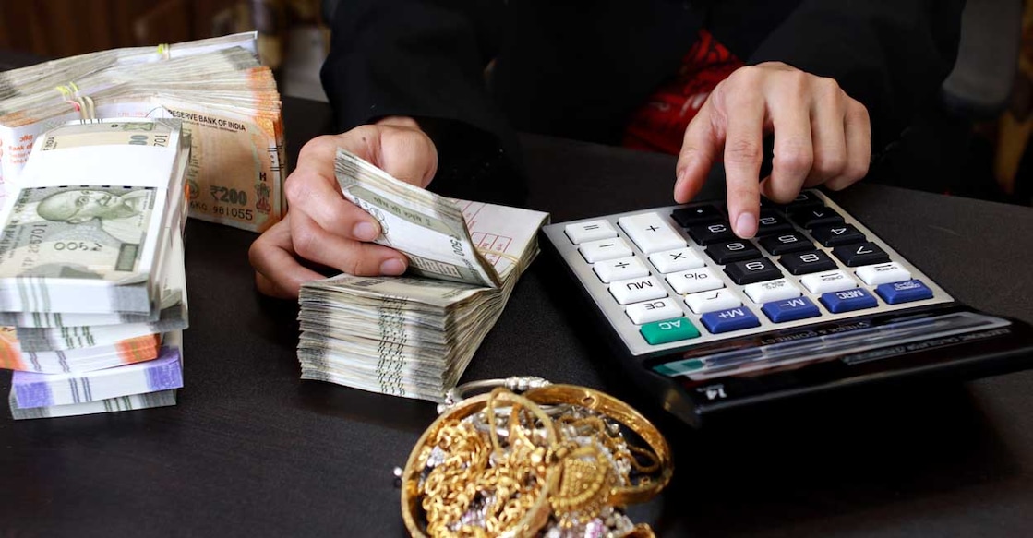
(1) Could you work out the distance between the bundle of cash with rubber band at (419, 301) and the gold jewelry pile at (533, 467)?
Solution: 0.073 m
(2) Looking at the picture, what's the actual width of the bundle of cash with rubber band at (419, 301)?
Solution: 0.072 m
(3) Can you tell me which is farther away, the gold jewelry pile at (533, 467) or the calculator keypad at (735, 271)?
Solution: the calculator keypad
